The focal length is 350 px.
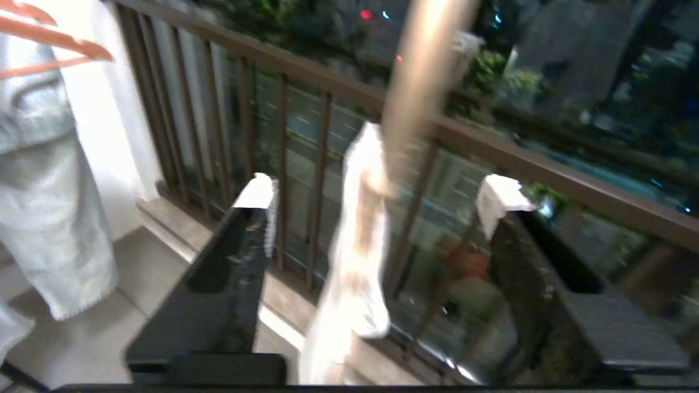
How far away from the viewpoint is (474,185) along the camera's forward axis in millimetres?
683

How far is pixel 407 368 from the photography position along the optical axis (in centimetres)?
101.4

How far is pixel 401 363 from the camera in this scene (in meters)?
1.022
